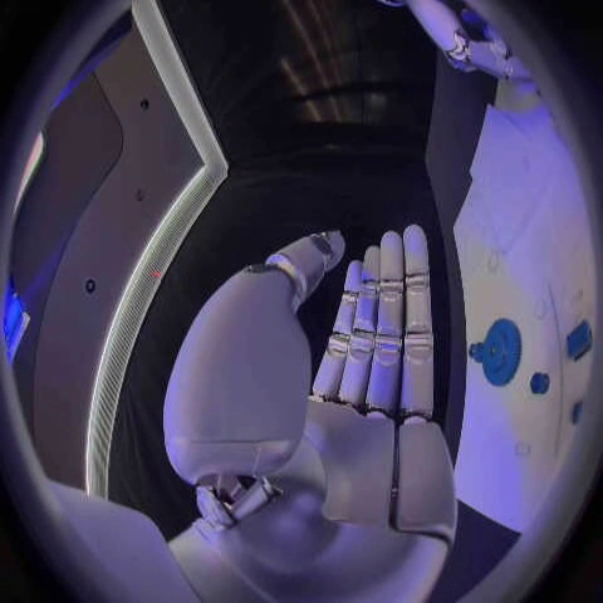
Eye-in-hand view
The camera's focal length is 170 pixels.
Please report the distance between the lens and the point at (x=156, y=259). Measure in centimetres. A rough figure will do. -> Around 110cm
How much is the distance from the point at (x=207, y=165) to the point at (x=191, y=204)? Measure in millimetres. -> Around 352mm
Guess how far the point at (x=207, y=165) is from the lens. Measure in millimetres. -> Around 1273mm
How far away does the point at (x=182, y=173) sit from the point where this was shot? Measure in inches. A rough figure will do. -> Around 45in
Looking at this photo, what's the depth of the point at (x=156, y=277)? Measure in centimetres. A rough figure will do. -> Around 112cm
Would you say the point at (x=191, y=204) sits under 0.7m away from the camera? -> No
